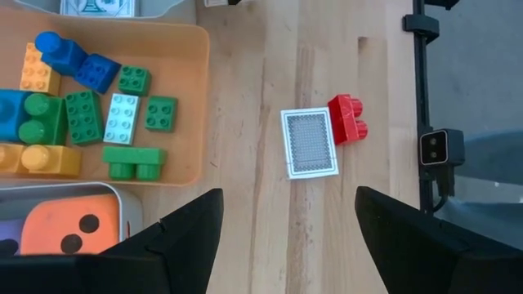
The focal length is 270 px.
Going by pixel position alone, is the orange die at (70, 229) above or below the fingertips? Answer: below
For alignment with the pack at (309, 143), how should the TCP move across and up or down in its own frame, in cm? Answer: right by 4.8, then down by 5.4
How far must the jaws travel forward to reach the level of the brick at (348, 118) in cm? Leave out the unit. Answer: 23.8
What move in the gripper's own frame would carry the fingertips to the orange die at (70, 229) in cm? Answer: left by 18.6, then down by 9.3, then forward by 10.2
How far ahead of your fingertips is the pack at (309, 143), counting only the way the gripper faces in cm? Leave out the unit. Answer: 23.1
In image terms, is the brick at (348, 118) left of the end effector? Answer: no
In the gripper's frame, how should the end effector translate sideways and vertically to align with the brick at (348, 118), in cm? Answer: right by 9.8, then down by 2.3
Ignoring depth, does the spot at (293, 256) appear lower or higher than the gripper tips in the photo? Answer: lower
